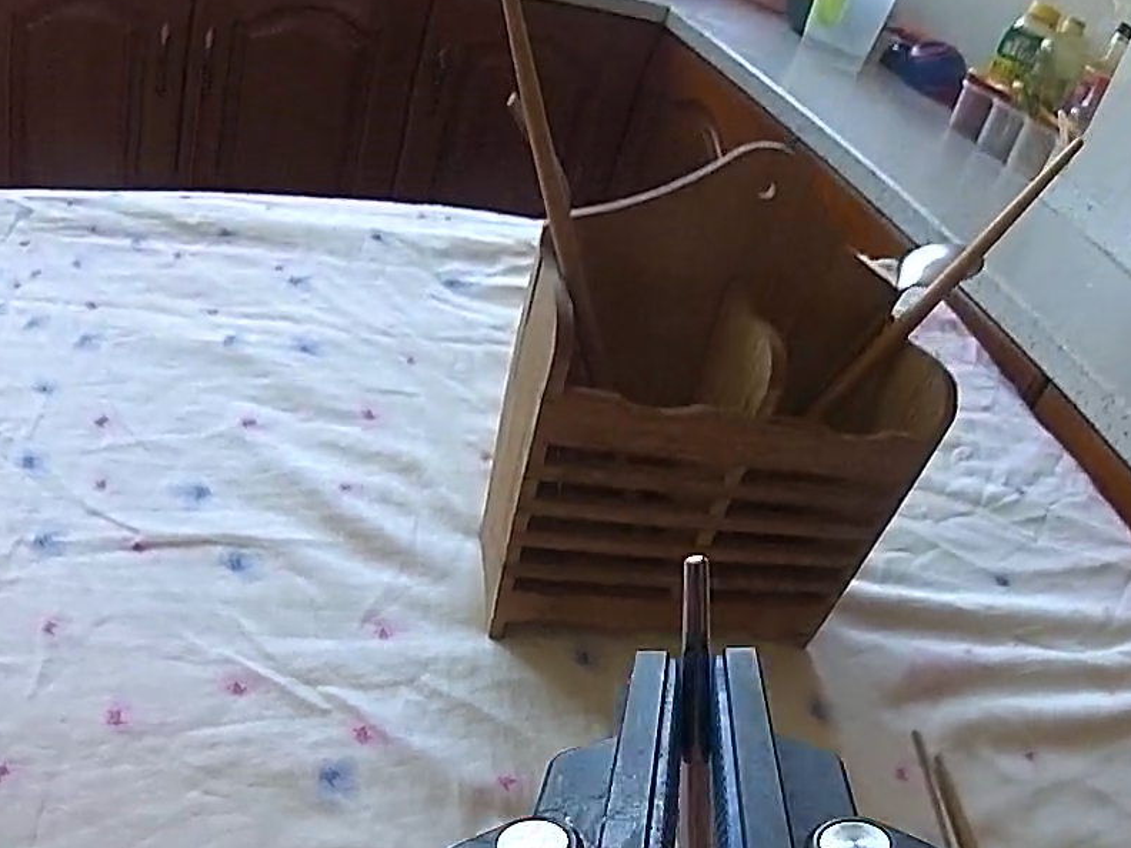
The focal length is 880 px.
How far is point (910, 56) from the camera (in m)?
1.37
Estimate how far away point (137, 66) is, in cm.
100.3
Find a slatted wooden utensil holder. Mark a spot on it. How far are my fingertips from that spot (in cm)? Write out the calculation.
Where the fingertips would meet: at (681, 680), depth ≈ 13.1 cm
Slatted wooden utensil holder: at (611, 483), depth ≈ 28.9 cm
Ahead = object depth − fingertip depth = 28.9 − 13.1 = 15.8 cm
Right of the fingertips ≈ -2.3 cm
Down from the fingertips ≈ -2.4 cm
Distance = √(ahead² + right² + down²) = √(15.8² + (-2.3)² + (-2.4)²) = 16.1 cm
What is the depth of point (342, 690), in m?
0.28
